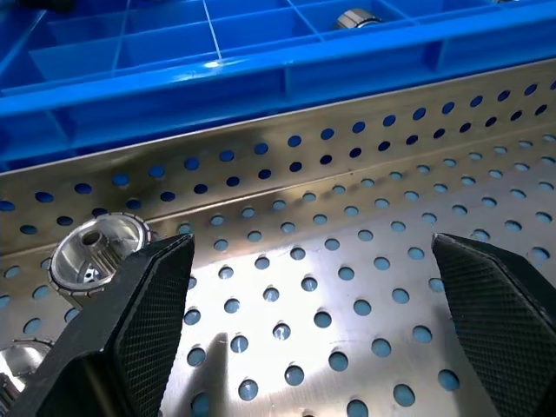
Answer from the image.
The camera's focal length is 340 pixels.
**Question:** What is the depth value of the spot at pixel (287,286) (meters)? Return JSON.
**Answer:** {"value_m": 0.13}

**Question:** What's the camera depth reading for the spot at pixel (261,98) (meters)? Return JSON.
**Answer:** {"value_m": 0.14}

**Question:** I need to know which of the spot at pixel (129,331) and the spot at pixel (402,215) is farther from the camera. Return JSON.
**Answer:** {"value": "spot at pixel (402,215)"}

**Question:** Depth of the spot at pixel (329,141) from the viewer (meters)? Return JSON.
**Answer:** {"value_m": 0.16}

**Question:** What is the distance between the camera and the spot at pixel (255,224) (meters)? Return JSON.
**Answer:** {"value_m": 0.16}

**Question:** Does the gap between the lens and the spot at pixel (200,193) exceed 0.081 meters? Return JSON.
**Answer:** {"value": true}

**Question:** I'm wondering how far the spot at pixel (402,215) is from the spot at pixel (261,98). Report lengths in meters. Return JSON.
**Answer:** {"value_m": 0.08}

